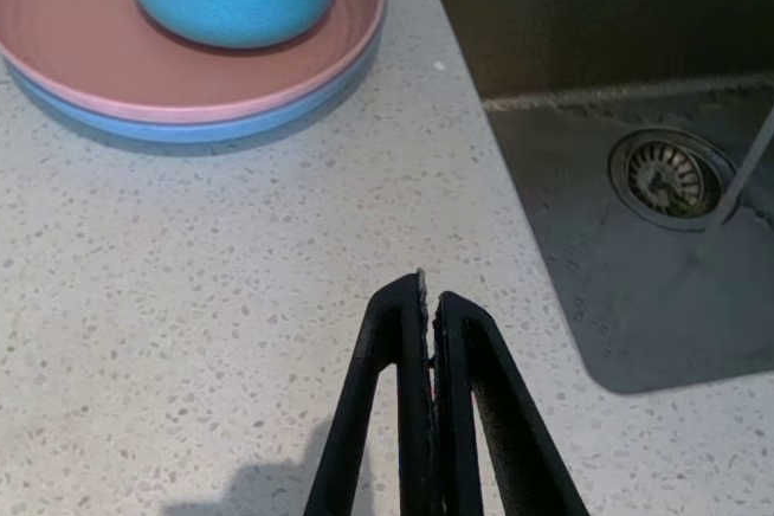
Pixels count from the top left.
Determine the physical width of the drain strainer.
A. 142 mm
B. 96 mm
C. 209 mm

B

